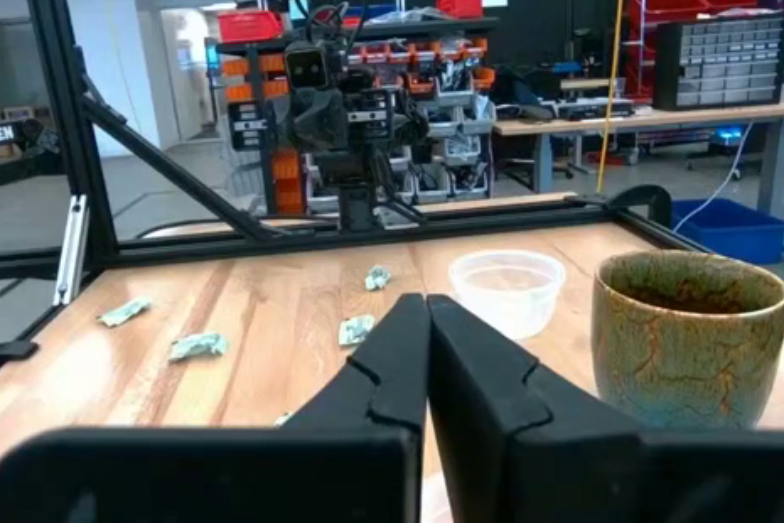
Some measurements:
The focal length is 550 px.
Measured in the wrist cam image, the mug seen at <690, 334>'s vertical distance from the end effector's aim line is 4 in down.
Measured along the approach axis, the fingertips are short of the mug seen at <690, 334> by 6 in.
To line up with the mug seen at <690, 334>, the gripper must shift right.
